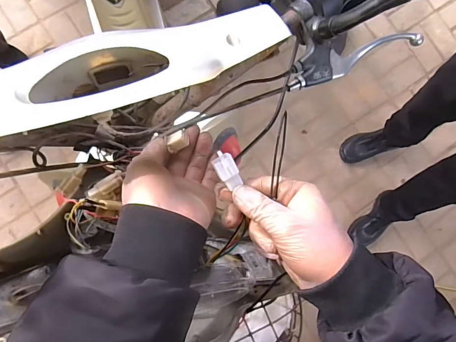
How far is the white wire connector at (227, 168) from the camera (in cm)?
28.7
